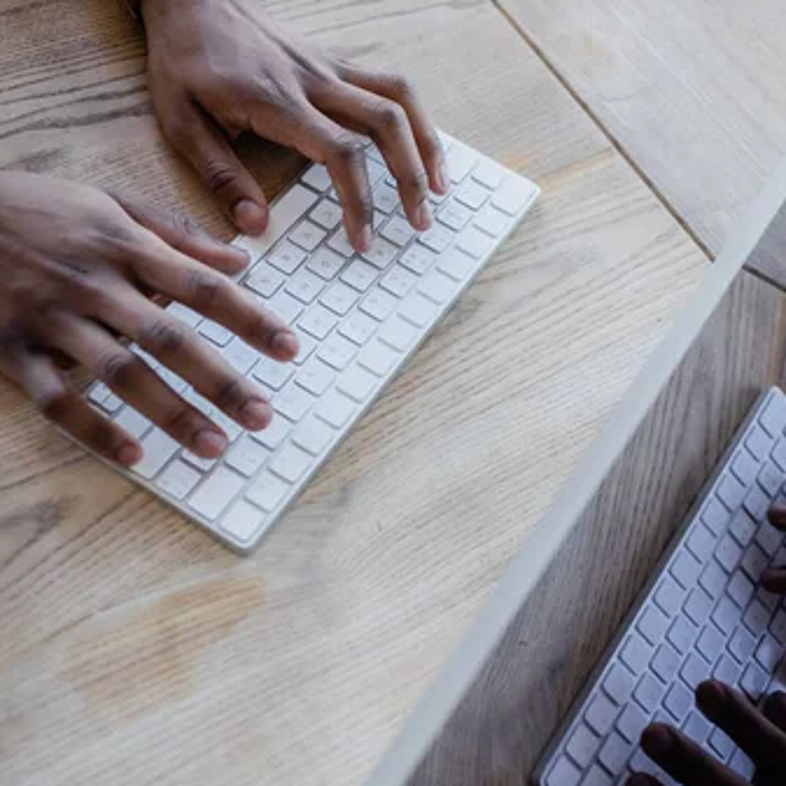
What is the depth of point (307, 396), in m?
0.589
